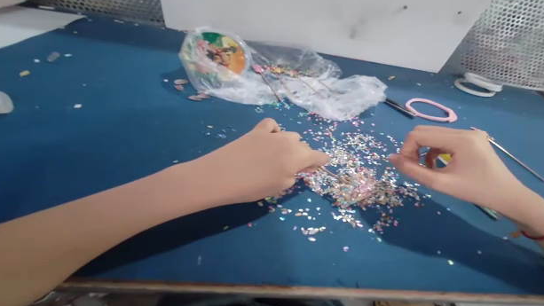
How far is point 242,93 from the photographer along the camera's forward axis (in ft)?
1.396

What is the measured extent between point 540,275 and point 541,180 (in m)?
0.197

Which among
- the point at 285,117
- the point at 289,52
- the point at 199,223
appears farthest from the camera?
the point at 289,52

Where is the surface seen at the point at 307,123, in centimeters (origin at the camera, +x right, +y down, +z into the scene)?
(5.1, -5.6, 39.1)

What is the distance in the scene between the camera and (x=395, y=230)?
0.260 m

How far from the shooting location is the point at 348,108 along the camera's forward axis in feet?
1.350

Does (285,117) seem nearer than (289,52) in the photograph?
Yes

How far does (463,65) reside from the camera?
613 mm

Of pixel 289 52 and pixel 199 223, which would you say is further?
pixel 289 52

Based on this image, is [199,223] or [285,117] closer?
[199,223]

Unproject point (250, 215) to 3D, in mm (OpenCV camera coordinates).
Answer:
(-18, 74, 265)

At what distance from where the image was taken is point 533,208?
207 millimetres

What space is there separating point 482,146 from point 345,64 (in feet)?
1.507

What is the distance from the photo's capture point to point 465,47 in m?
0.568

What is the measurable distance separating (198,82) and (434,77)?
1.684 feet

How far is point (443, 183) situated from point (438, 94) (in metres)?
0.402

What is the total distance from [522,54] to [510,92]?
115 mm

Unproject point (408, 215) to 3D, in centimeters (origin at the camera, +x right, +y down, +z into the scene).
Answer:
(14.1, 8.6, 27.5)

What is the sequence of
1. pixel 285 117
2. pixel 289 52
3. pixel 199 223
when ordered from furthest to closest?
pixel 289 52 → pixel 285 117 → pixel 199 223

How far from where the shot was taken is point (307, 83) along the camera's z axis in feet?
1.559

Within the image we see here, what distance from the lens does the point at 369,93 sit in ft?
1.315

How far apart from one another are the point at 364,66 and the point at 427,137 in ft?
1.404

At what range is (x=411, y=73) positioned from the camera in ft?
1.931
